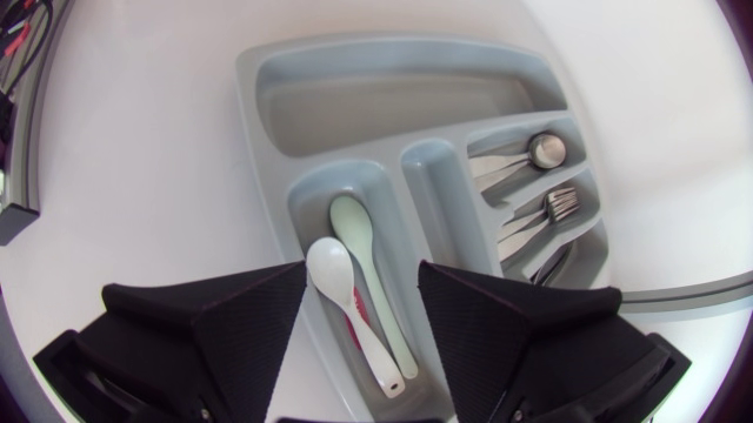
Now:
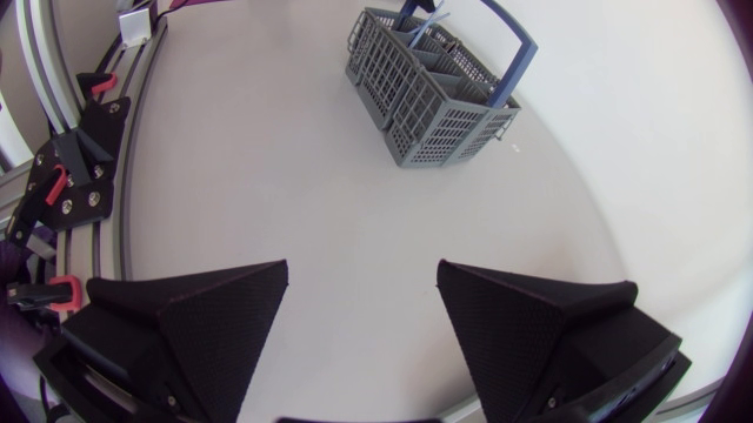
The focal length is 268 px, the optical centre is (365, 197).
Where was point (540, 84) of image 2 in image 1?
out of view
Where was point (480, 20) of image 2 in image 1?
out of view
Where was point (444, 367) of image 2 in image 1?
[296, 37]
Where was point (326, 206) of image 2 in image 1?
out of view
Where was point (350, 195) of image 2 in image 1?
out of view
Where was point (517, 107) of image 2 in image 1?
out of view
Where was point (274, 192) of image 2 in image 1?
out of view
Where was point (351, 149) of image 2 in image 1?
out of view
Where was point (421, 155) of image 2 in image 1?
out of view
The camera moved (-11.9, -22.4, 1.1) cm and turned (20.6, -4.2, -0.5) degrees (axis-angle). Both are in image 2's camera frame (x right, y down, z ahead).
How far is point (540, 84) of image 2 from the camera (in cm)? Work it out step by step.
Match in image 1: out of view, so can't triangulate
Depth by eye ~ 59.9 cm
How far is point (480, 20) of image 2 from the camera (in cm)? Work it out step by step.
Match in image 1: out of view, so can't triangulate
Depth by eye ~ 69.9 cm
